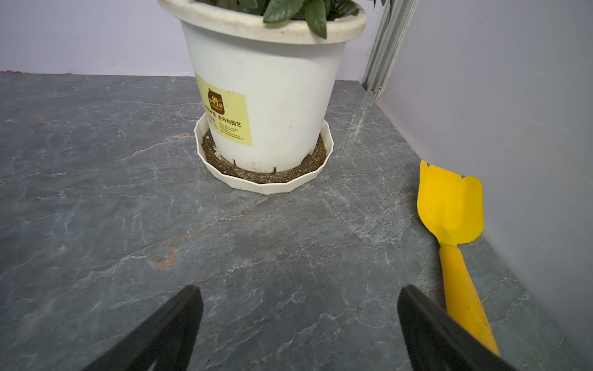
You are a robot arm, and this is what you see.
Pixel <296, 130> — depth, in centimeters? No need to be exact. 20 cm
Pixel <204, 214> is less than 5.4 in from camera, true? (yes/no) no
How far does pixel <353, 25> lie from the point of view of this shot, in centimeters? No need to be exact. 15 cm
